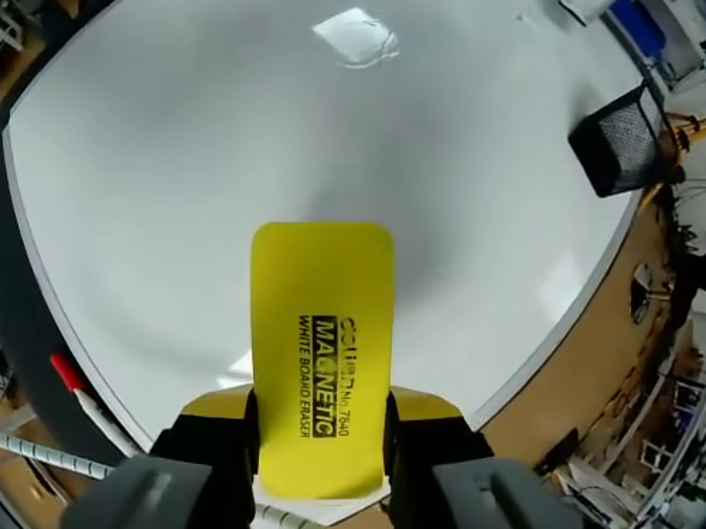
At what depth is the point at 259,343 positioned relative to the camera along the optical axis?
88 mm

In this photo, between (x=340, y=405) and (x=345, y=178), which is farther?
(x=345, y=178)

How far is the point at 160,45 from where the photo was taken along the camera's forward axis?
170 millimetres

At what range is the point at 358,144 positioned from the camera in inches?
7.46

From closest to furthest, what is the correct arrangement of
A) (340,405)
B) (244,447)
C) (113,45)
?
(244,447) < (340,405) < (113,45)

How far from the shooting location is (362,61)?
0.19 m

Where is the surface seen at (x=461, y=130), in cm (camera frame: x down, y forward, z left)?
(-10.0, 19.9, -8.5)

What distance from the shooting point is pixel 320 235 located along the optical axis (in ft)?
0.31

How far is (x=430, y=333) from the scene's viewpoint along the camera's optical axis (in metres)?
0.20

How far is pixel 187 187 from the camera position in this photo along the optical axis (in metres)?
0.17

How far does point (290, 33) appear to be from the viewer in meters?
0.18

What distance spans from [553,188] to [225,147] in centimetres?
26.4

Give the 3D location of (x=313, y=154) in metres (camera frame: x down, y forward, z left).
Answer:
(-0.072, 0.186, 0.025)

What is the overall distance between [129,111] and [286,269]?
218 millimetres

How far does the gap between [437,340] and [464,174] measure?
11.8 centimetres

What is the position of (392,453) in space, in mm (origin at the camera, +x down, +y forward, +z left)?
(56, 76, -13)

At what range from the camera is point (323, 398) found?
0.09 metres

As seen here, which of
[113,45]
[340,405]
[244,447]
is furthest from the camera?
[113,45]

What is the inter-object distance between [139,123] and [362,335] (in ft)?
0.75

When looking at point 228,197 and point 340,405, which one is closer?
point 340,405

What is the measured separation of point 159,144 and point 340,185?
13.9 centimetres

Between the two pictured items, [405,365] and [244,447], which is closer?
[244,447]

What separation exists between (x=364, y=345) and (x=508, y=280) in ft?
0.52
